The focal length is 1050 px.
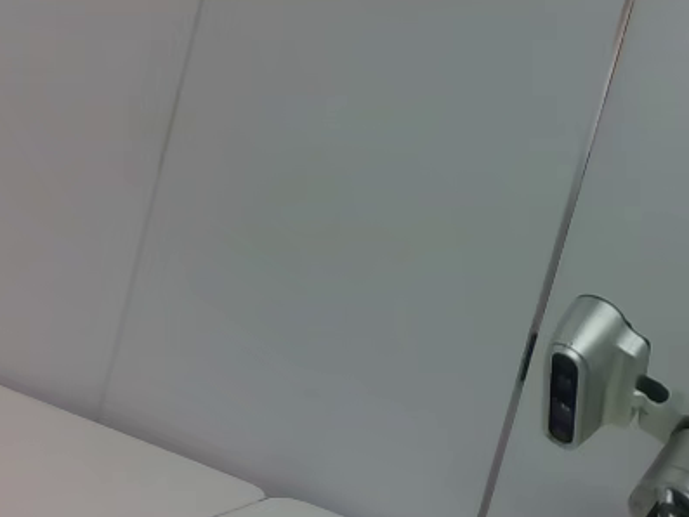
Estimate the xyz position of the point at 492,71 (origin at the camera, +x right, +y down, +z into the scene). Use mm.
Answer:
(118, -149, 845)

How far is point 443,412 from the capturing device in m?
0.848

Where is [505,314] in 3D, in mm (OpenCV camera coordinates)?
(128, 45, 833)

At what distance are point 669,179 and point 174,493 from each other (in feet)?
1.468

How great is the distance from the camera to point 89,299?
96.8cm

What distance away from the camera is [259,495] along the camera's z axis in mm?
865

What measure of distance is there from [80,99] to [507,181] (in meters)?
0.399

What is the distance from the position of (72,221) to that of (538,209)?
42.5 cm

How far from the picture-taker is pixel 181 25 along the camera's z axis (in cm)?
94.4

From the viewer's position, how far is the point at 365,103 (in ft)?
2.892

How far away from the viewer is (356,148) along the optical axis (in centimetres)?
88.3

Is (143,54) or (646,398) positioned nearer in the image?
(646,398)

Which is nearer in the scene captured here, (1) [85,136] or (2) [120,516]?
(2) [120,516]

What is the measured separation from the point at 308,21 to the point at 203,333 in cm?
28.2

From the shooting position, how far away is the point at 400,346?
864mm

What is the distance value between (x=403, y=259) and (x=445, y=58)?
166 mm

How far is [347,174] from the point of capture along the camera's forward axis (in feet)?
2.904

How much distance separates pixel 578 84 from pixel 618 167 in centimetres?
7.3

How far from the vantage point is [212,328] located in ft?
3.033

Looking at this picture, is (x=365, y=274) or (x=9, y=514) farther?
(x=365, y=274)

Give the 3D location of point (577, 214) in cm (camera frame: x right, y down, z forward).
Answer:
(18.1, -3.5, 81.7)
